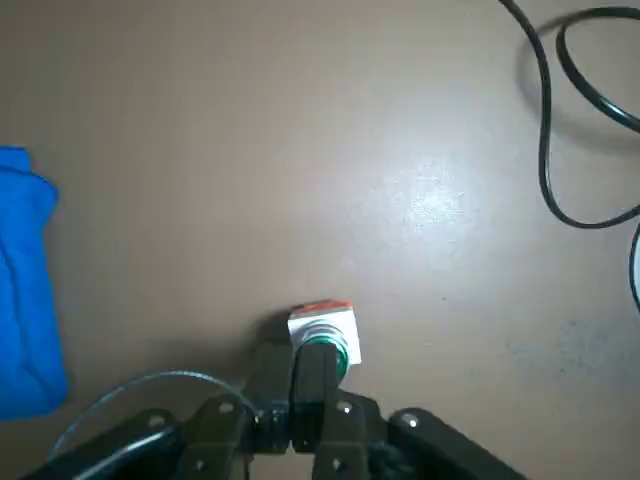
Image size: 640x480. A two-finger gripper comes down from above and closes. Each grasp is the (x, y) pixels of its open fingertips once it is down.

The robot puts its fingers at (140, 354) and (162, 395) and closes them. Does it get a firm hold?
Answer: Yes

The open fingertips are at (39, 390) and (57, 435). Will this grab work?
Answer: No

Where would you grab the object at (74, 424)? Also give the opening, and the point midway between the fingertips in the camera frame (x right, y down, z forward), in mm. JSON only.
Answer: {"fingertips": [[104, 358], [140, 413]], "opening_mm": 45, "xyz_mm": [-138, 98, 263]}

